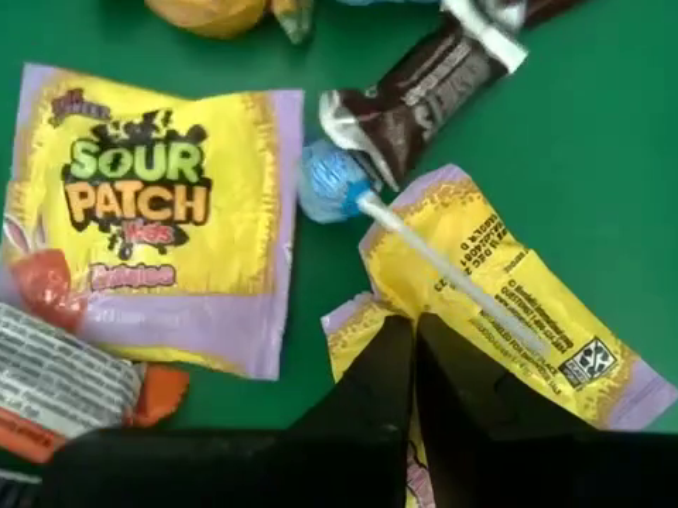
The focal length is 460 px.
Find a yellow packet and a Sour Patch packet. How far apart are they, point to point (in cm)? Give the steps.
Yellow packet: pixel (496, 288), depth ≈ 11.4 cm
Sour Patch packet: pixel (153, 227), depth ≈ 12.3 cm
Offset in the image plane ≈ 9.1 cm
Depth offset = 12.3 - 11.4 = 0.9 cm
Straight-line distance = √(offset in the image plane² + depth offset²) = √(9.1² + 0.9²) = 9.1 cm
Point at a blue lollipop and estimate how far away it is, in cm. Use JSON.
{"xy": [329, 179], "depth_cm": 12.0}
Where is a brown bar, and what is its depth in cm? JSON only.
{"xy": [418, 96], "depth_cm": 12.6}
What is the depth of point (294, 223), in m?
0.132
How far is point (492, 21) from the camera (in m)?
0.135
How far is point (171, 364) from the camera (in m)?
0.128
